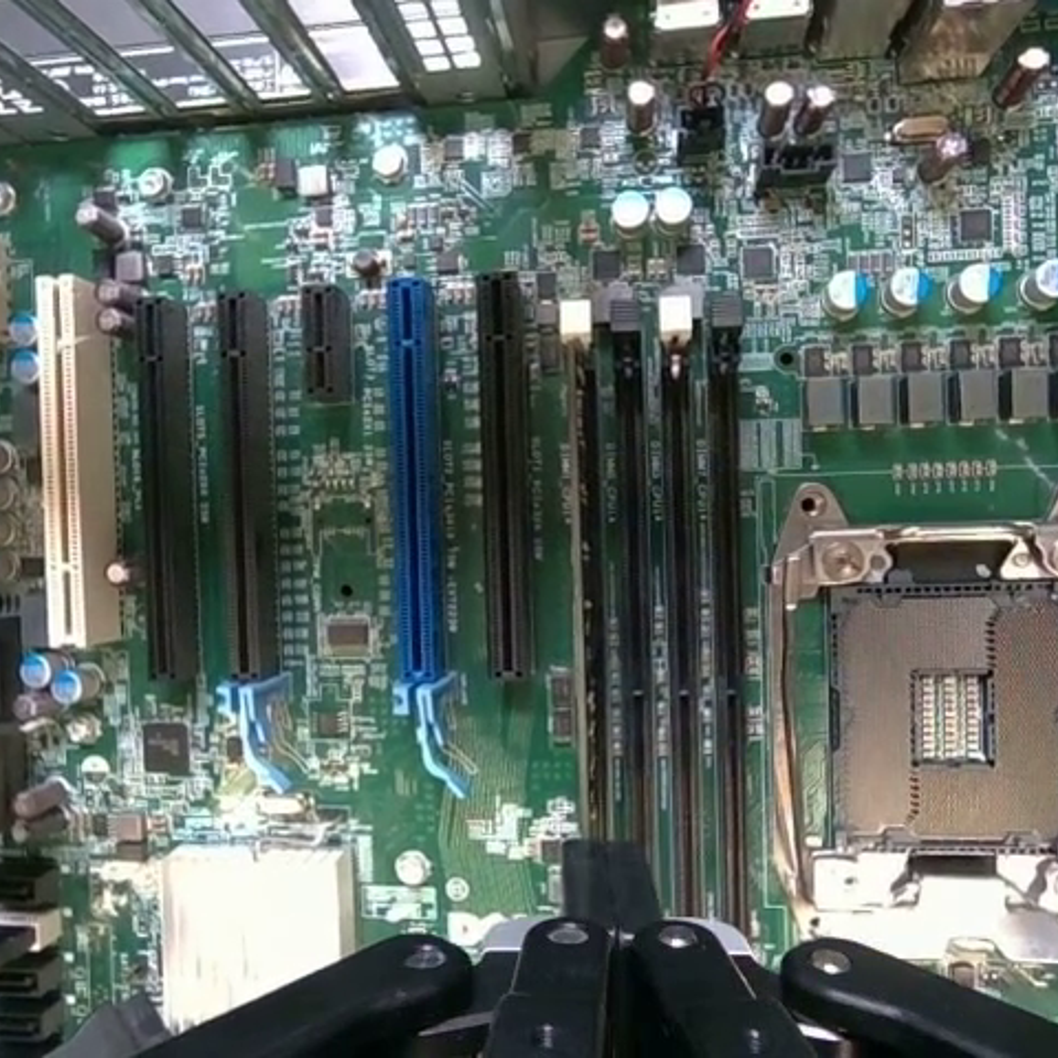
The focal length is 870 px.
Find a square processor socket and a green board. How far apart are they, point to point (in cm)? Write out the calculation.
Square processor socket: at (955, 673), depth ≈ 18.7 cm
Green board: at (508, 186), depth ≈ 19.9 cm
Offset across the image ≈ 14.7 cm
Depth offset = 19.9 - 18.7 = 1.2 cm
Distance = √(offset across the image² + depth offset²) = √(14.7² + 1.2²) = 14.7 cm
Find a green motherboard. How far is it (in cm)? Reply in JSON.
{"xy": [671, 704], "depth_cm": 19.4}
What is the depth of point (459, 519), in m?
0.202
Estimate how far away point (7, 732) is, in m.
0.204
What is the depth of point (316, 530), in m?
0.207
